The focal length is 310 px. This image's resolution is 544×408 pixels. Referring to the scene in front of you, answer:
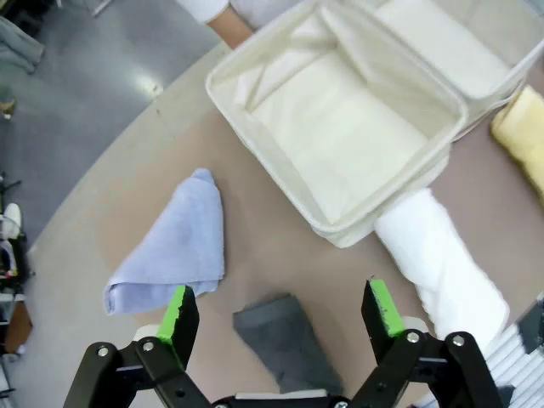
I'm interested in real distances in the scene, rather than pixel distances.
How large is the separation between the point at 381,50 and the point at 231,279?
1.295 feet

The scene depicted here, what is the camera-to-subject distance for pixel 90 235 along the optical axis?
1708mm

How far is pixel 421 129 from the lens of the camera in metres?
0.399

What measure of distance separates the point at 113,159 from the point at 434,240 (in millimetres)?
1880

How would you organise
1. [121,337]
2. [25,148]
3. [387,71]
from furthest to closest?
1. [25,148]
2. [121,337]
3. [387,71]

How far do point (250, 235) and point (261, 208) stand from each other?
45mm

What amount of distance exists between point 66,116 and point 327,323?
254.2 cm

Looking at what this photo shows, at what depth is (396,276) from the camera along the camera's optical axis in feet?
1.318

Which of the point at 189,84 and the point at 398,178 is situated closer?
the point at 398,178

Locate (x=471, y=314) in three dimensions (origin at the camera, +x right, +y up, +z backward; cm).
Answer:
(23.7, -12.7, -29.6)

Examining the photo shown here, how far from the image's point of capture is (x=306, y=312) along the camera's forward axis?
432mm

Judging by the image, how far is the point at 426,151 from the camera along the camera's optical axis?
296 mm

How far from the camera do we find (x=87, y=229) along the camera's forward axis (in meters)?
1.728

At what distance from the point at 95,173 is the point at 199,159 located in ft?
5.351

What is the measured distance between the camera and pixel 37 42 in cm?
236.9

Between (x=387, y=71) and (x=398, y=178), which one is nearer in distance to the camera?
(x=398, y=178)

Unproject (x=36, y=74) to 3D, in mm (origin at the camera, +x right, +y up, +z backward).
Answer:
(-2556, 1455, -2410)

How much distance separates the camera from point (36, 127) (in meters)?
2.193

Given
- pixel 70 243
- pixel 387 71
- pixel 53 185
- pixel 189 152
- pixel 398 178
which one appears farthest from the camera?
pixel 53 185

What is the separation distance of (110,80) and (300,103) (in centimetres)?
204.5

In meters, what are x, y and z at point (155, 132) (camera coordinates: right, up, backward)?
(-0.669, 0.441, -1.668)

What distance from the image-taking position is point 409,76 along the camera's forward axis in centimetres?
33.1

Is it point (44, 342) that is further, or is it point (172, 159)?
point (44, 342)
